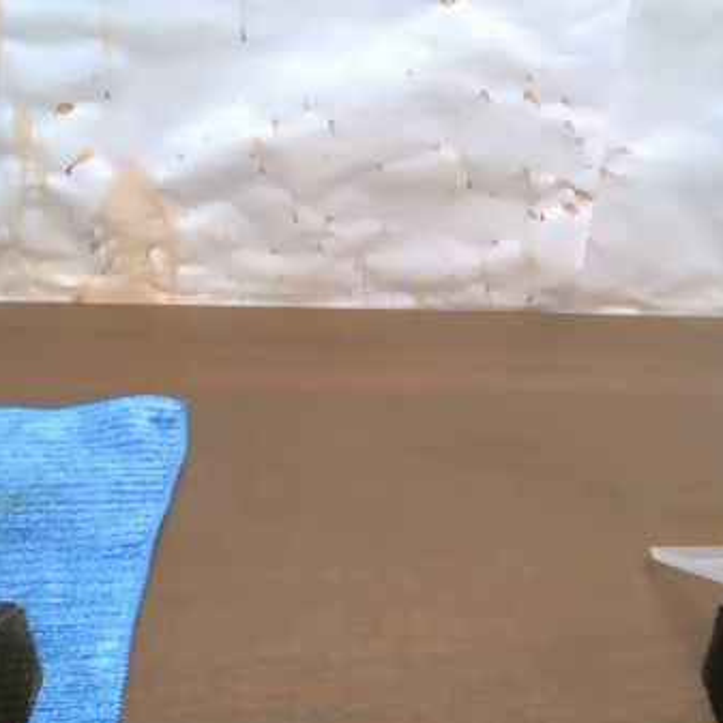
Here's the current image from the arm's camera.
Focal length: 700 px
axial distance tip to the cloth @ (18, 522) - 20.5 cm
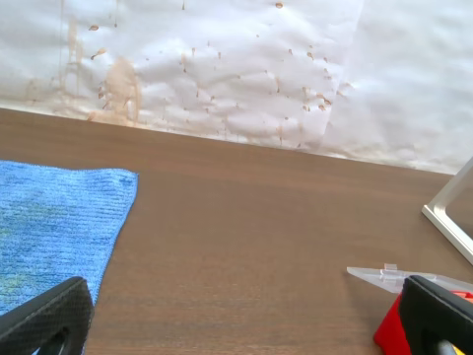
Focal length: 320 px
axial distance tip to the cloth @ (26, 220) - 19.6 cm
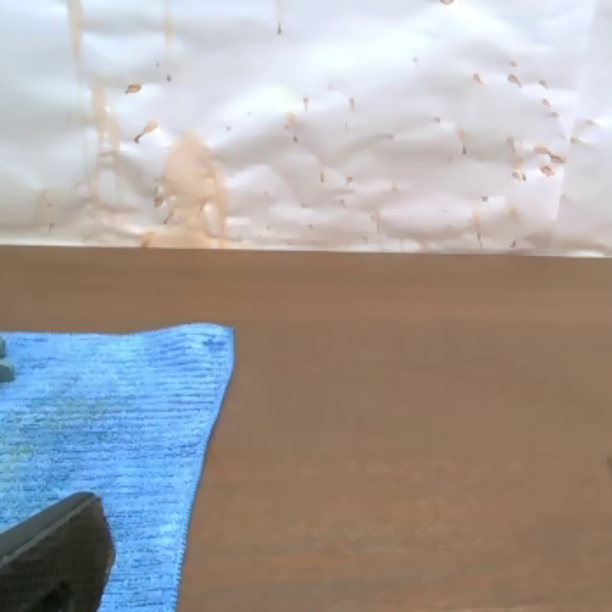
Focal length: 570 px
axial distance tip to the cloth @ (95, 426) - 20.5 cm
